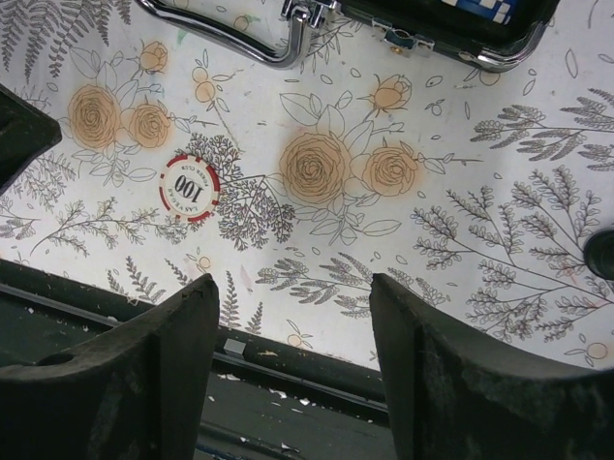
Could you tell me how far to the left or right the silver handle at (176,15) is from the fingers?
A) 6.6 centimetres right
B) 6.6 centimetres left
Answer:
B
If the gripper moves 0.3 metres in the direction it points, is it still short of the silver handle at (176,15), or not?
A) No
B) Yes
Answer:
A
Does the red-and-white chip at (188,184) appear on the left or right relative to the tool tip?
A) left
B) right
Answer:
A
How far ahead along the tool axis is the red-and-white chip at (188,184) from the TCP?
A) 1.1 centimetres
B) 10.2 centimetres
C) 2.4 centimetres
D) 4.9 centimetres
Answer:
B
